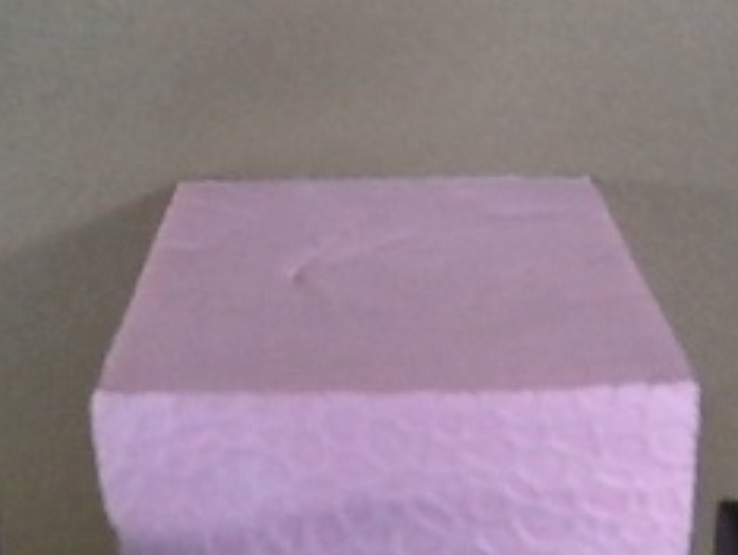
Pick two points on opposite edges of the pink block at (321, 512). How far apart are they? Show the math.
Actual span: about 5.7 cm
Opposite edges: (111, 512), (689, 512)
Apparent span = 689 - 111 = 578 px
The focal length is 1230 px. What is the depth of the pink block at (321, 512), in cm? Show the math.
Distance = focal length * actual span / apparent span = 1230 * 5.7 / 578 = 12.1 cm
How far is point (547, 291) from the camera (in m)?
0.139
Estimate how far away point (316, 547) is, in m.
0.121
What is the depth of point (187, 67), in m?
0.171
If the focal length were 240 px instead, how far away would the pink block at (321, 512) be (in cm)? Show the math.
Distance = focal length * actual span / apparent span = 240 * 5.7 / 578 = 2.4 cm
